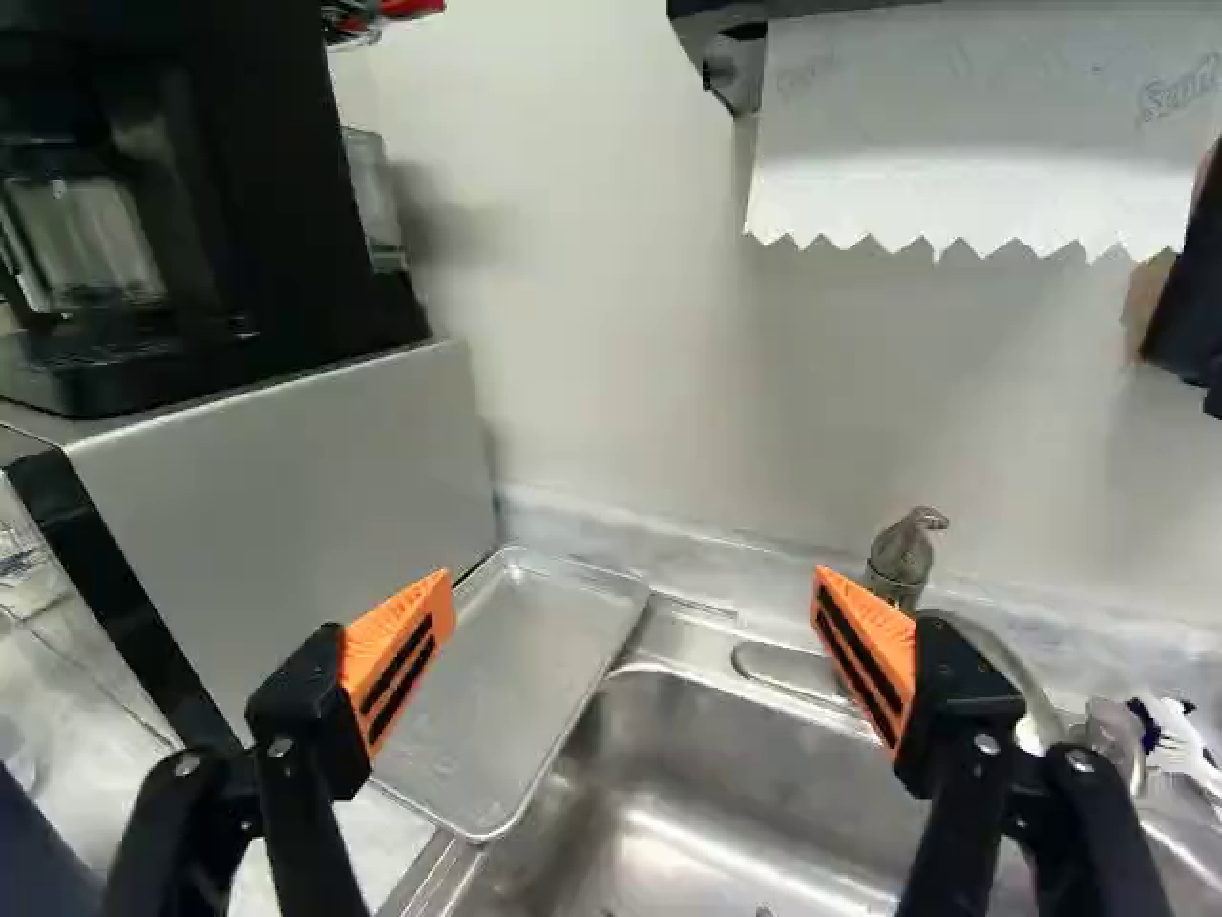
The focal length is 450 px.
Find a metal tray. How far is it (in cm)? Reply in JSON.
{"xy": [545, 621], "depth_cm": 56.7}
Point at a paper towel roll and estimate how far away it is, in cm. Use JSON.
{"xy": [1045, 125], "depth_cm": 19.7}
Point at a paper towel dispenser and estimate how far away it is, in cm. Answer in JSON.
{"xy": [722, 33], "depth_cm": 23.0}
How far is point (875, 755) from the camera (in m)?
0.43
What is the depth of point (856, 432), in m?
0.47
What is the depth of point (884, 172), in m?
0.22
